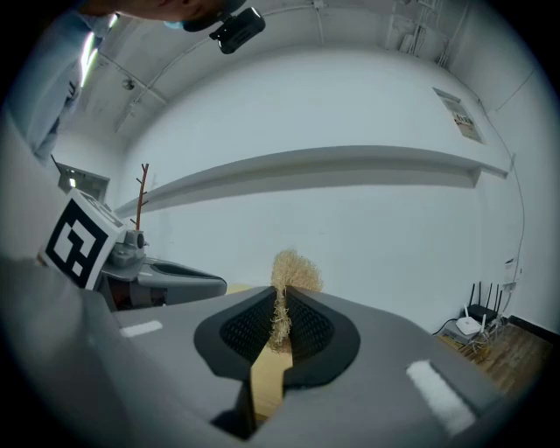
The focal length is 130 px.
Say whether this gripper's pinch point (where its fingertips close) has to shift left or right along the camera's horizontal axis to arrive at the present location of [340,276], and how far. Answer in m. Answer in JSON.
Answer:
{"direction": "right", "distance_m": 0.328}

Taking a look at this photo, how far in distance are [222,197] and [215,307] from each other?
94.7 centimetres

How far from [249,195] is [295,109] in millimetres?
610

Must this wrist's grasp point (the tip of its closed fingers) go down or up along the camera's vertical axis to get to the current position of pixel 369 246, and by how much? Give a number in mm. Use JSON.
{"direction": "down", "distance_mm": 78}

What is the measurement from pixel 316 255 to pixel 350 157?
0.58 metres

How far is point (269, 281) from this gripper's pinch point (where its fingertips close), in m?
0.70

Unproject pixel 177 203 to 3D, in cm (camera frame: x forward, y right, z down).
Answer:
(105.4, -97.2, -17.1)

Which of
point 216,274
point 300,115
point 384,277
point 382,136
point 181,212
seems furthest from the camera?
point 181,212

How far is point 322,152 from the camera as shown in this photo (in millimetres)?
631

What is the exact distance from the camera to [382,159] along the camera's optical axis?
62.5 cm

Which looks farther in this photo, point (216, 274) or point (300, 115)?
point (216, 274)

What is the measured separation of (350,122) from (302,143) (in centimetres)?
29.4

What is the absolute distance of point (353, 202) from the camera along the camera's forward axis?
0.67 meters

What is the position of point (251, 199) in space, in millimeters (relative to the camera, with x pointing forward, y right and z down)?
(832, -186, -139)

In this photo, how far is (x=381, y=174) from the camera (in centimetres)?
63.5

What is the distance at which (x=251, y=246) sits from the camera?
0.80 meters

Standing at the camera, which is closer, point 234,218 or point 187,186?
point 234,218

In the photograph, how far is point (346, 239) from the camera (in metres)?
0.66

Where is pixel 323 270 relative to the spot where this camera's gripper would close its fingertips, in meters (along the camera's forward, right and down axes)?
(0.559, 0.237, 0.212)

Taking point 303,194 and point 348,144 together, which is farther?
point 303,194

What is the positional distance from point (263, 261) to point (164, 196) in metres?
1.30

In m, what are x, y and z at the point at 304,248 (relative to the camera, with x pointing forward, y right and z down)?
(0.711, 0.130, 0.146)

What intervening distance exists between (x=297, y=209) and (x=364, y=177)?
17.00 inches

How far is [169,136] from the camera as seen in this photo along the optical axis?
1046 millimetres

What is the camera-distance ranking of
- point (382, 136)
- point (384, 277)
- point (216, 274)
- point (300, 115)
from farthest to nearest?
point (216, 274)
point (300, 115)
point (384, 277)
point (382, 136)

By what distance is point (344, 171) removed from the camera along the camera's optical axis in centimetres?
69.5

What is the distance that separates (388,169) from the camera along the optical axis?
62.3cm
